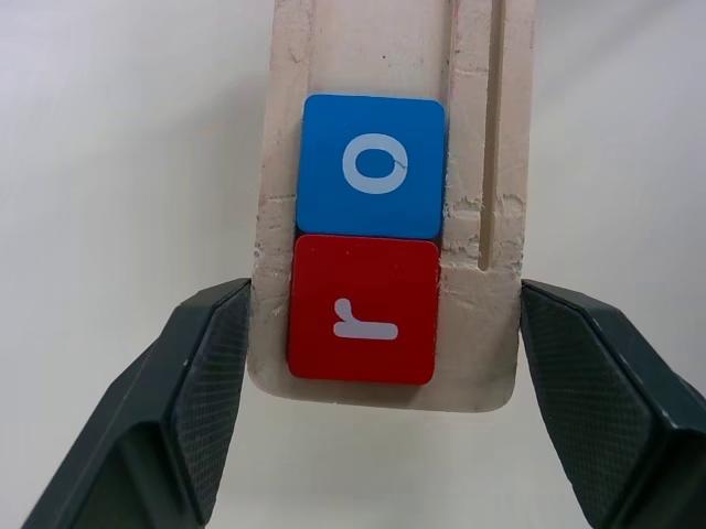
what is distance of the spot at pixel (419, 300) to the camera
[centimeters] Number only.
9.3
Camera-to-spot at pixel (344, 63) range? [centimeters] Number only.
10.8
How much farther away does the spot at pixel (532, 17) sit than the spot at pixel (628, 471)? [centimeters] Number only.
4.1
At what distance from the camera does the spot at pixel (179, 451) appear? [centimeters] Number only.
6.0
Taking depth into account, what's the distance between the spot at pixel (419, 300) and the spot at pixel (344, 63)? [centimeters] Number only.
6.2
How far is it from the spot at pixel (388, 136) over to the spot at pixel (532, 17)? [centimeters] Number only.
4.7
